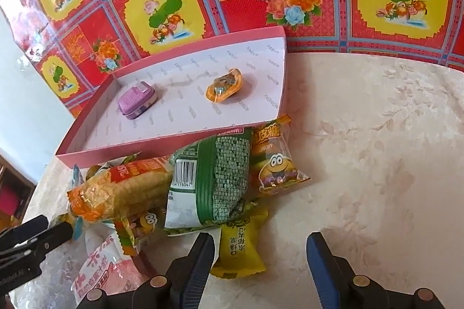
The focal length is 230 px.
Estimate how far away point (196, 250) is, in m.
0.096
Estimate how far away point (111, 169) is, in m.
0.119
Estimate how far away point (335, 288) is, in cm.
7.2
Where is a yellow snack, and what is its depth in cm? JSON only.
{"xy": [137, 187], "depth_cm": 11.2}
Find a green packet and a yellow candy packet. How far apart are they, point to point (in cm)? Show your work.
Green packet: pixel (210, 172), depth ≈ 10.7 cm
Yellow candy packet: pixel (239, 260), depth ≈ 11.2 cm
Difference in the image plane ≈ 4.7 cm
Depth difference = 11.2 - 10.7 = 0.5 cm
Straight-line distance = sqrt(difference in the image plane^2 + depth difference^2) = sqrt(4.7^2 + 0.5^2) = 4.7 cm
